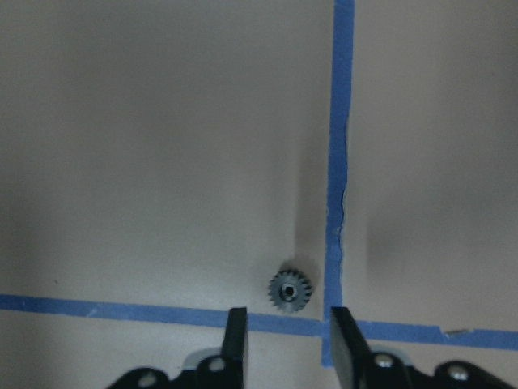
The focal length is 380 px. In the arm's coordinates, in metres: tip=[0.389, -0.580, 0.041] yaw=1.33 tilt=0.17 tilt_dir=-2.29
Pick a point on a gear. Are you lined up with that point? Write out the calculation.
Gear: pixel (290, 288)
Going straight down, the gripper lands at: (295, 301)
Offset right in the picture ~ -0.003 m
Offset up in the picture ~ 0.008 m
Picture right, in the arm's axes = (cos(yaw), sin(yaw)) = (cos(1.33), sin(1.33)) = (0.238, 0.971)
Picture up, in the arm's axes = (-sin(yaw), cos(yaw)) = (-0.971, 0.238)
Move = offset right * picture right + offset up * picture up = -0.003 * (0.238, 0.971) + 0.008 * (-0.971, 0.238) = (-0.008, -0.001) m
Target = tip + move = (0.389, -0.580) + (-0.008, -0.001) = (0.381, -0.581) m
Length of the move = sqrt((-0.008)**2 + (-0.001)**2) = 0.008 m
Lined up (within 0.02 m)? 0.008 < 0.02, so yes
